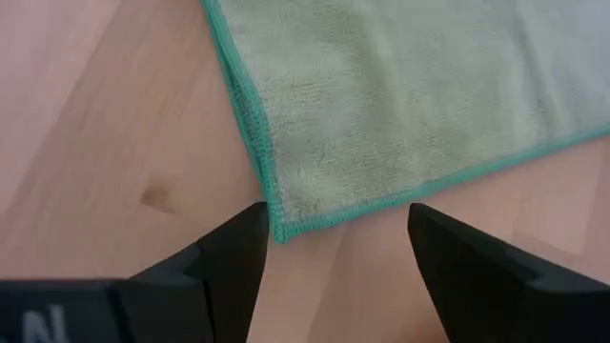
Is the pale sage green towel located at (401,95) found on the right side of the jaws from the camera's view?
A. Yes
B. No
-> A
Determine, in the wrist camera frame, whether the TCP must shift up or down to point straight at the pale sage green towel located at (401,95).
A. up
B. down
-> A
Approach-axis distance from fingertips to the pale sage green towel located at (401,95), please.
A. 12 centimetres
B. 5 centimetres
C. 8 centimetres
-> C
